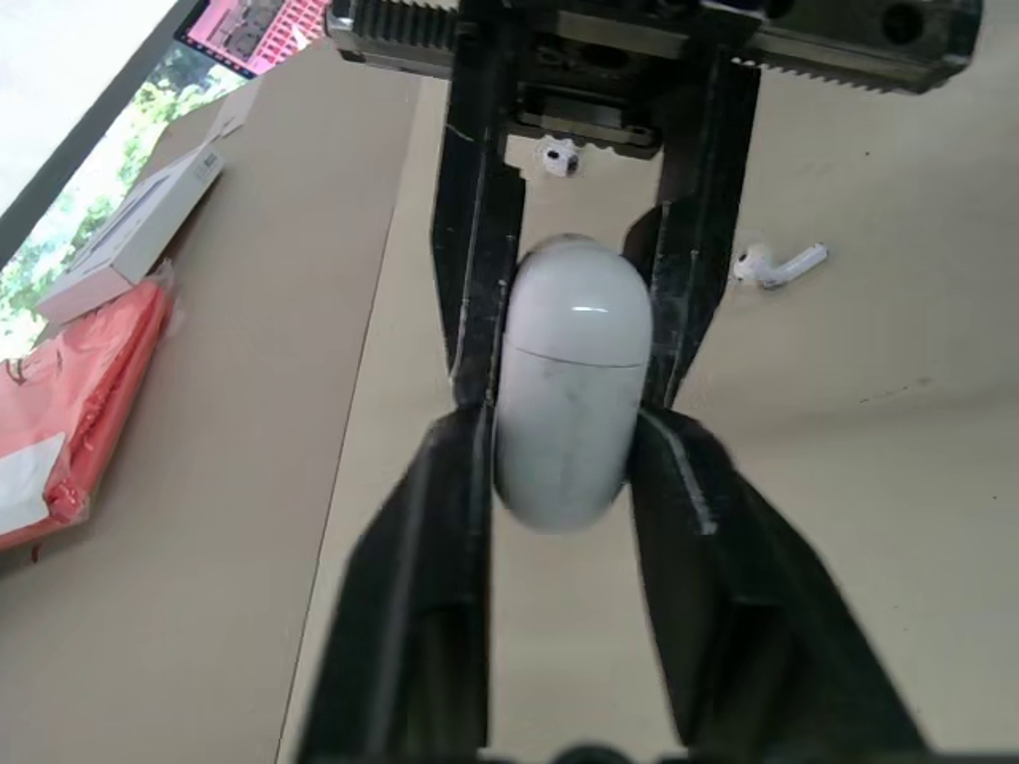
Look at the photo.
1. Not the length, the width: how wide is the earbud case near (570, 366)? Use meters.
0.020 m
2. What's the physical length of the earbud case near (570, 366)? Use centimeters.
4.2 cm
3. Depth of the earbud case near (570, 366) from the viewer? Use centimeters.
8.2 cm
